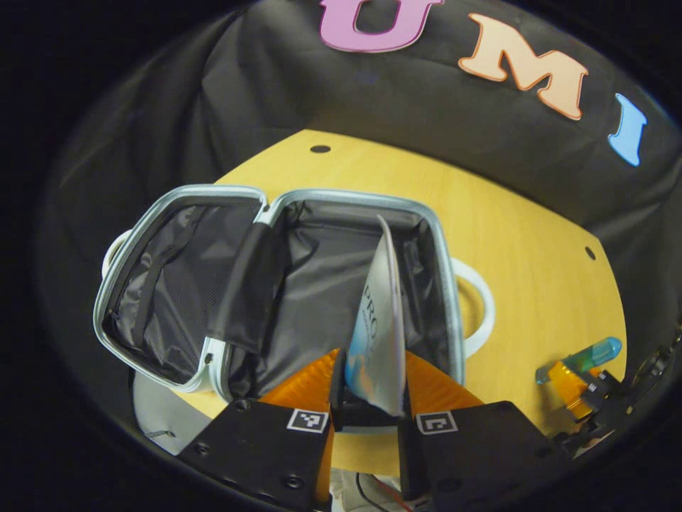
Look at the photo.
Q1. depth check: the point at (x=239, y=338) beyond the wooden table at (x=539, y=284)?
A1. no

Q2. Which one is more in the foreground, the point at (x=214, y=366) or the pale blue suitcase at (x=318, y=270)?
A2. the point at (x=214, y=366)

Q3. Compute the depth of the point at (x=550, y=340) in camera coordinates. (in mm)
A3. 229 mm

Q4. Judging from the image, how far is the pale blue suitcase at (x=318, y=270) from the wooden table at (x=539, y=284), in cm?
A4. 39.7 cm

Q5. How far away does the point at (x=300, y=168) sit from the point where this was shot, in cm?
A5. 49.8 cm

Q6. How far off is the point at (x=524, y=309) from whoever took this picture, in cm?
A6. 27.2 cm

